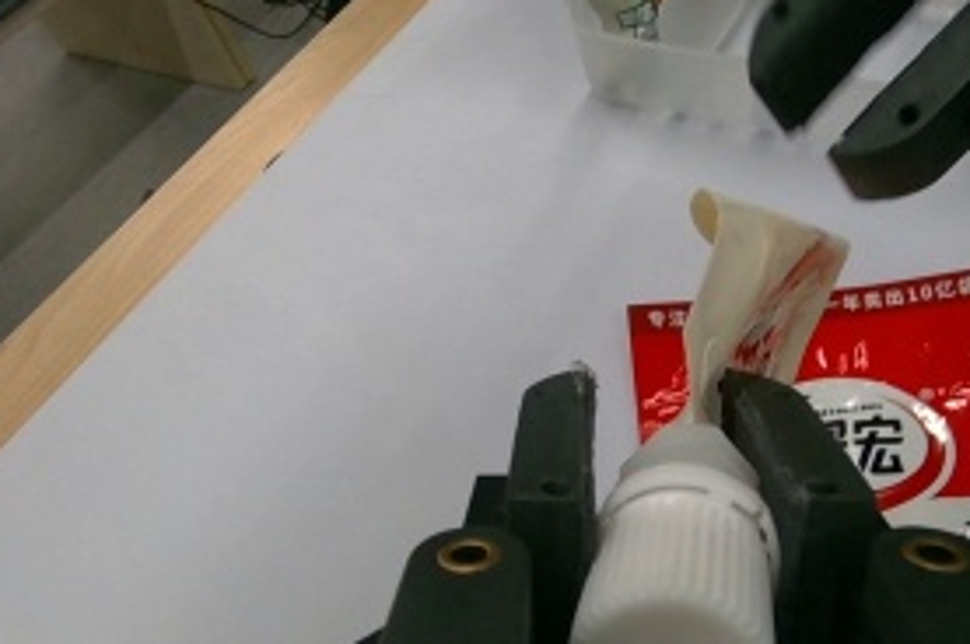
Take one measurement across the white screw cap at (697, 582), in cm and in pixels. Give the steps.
True size ≈ 1.8 cm
Edge pixels: (590, 582), (772, 582)
Size in the image = 772 − 590 = 182 px
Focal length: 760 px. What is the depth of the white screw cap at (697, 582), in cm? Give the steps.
Depth = focal length × true size / size in the image = 760 × 1.8 / 182 = 7.5 cm
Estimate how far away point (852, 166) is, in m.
0.124
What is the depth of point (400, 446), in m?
0.331
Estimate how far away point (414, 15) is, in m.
0.523
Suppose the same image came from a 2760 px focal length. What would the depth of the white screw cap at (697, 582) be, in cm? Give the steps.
Depth = focal length × true size / size in the image = 2760 × 1.8 / 182 = 27.3 cm
